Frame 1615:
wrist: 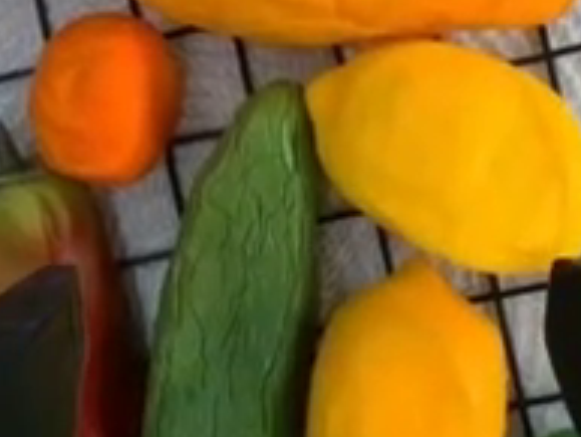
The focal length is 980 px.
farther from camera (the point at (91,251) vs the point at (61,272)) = point at (91,251)
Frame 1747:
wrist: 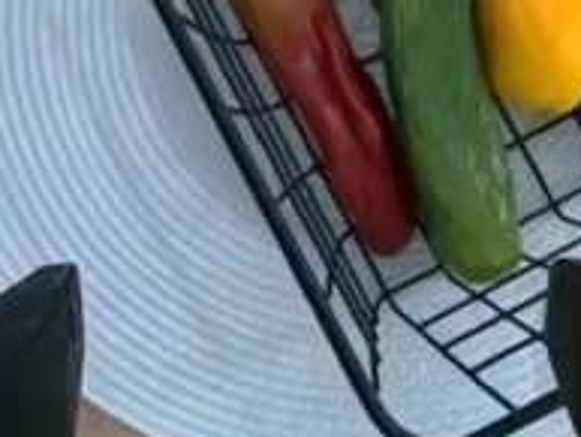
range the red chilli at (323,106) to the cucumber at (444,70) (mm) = 45
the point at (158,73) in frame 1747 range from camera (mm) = 387
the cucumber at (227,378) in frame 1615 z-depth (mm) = 230
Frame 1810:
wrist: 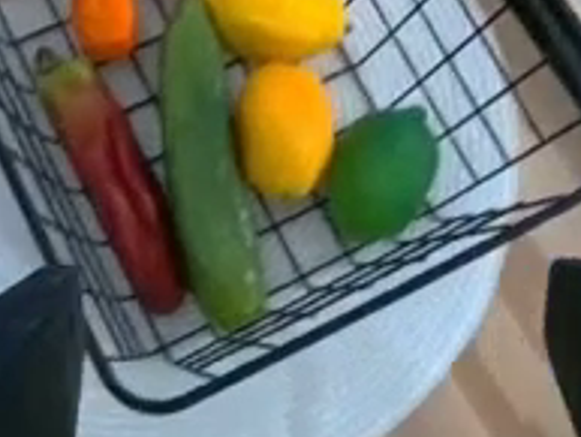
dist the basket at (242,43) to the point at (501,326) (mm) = 194
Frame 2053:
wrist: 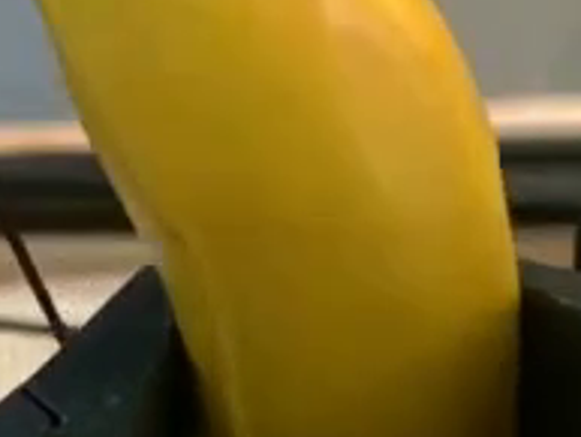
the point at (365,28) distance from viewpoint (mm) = 79
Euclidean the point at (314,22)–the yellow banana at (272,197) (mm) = 14
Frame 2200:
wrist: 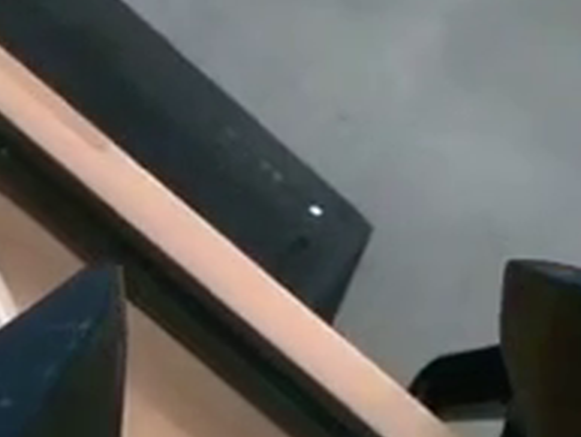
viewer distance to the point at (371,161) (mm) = 1449
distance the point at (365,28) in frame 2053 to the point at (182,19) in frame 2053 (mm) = 15
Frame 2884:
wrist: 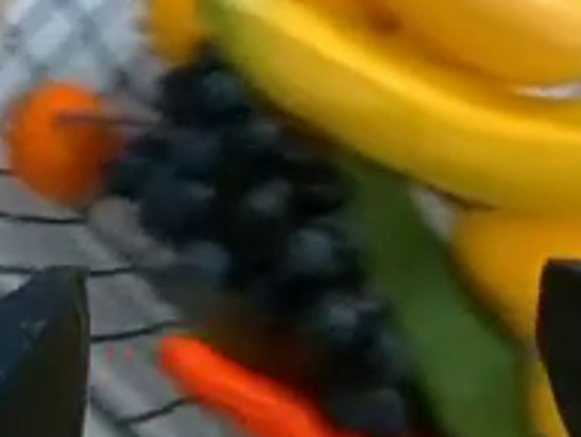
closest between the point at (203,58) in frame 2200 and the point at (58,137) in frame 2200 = point at (58,137) in frame 2200
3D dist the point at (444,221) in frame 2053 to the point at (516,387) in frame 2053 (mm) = 17
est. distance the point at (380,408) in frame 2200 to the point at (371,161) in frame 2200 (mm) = 1058
